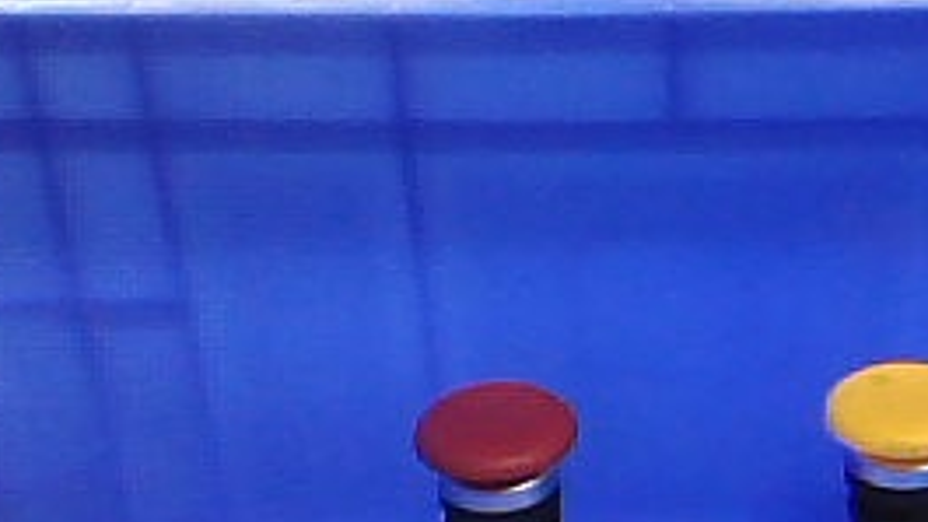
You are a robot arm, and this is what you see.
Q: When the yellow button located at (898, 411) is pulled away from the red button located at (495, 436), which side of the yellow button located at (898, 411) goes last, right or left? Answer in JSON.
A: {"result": "left"}
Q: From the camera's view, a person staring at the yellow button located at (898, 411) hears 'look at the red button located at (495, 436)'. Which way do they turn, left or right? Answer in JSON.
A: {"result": "left"}
